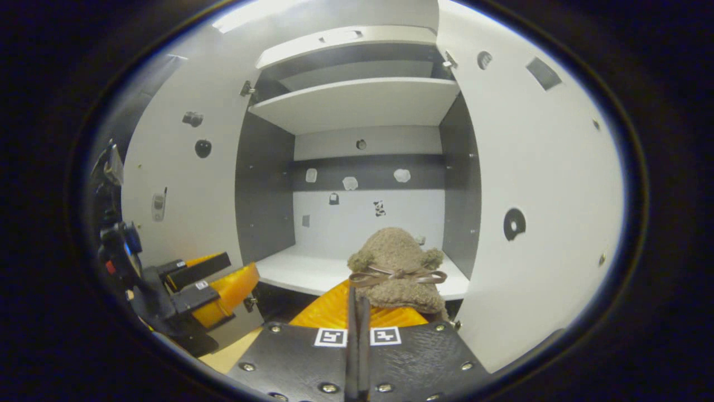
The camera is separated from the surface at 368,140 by 53.4 centimetres.
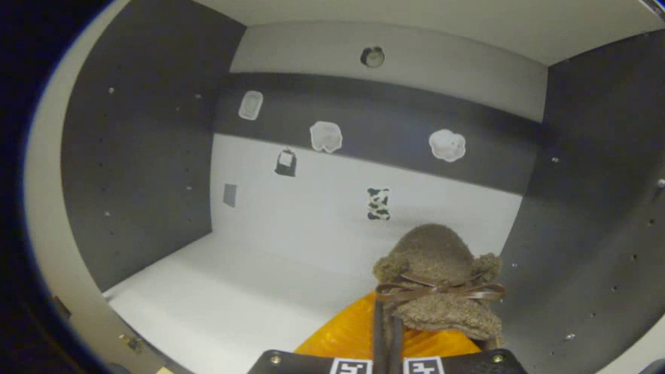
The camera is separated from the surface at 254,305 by 27.7 centimetres.
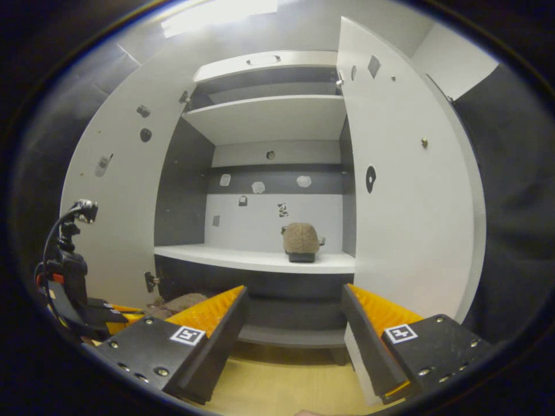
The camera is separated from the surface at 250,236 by 63.7 centimetres.
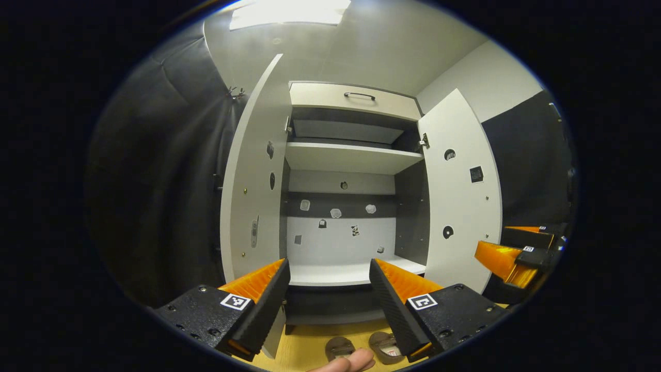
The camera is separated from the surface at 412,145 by 54.8 centimetres.
